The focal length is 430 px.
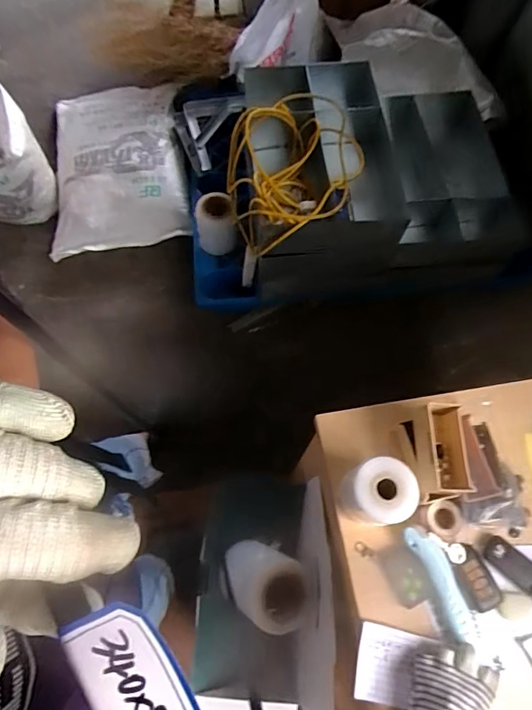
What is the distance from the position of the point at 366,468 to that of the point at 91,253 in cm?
131.1

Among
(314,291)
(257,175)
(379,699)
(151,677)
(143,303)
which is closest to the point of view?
(151,677)

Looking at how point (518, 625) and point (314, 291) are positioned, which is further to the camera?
point (314, 291)

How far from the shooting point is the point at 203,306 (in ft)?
4.635

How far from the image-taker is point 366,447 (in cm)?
61.0

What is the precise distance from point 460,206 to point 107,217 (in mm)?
1126

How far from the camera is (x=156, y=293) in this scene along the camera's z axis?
1.485 meters

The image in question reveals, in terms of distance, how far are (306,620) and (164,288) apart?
1.091 metres

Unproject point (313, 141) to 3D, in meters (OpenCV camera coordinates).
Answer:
(0.125, -0.556, 1.125)

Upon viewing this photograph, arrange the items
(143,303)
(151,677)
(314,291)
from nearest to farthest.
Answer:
(151,677) < (314,291) < (143,303)

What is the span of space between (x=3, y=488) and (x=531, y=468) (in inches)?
26.04

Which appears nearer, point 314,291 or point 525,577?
point 525,577

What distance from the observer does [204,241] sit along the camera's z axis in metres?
1.372

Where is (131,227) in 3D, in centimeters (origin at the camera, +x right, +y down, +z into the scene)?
(-45.8, -43.6, 146.7)

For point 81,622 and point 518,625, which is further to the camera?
point 518,625

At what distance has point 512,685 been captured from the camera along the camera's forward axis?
0.504 metres

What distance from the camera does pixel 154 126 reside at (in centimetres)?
150.7

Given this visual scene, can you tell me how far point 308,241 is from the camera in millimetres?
1086

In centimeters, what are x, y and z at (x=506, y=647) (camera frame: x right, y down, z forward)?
(28.9, 35.2, 51.8)

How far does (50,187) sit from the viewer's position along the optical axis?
58.01 inches

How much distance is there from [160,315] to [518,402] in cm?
114.5

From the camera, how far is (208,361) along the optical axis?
1.523m

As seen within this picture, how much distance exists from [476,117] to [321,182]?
57.5cm
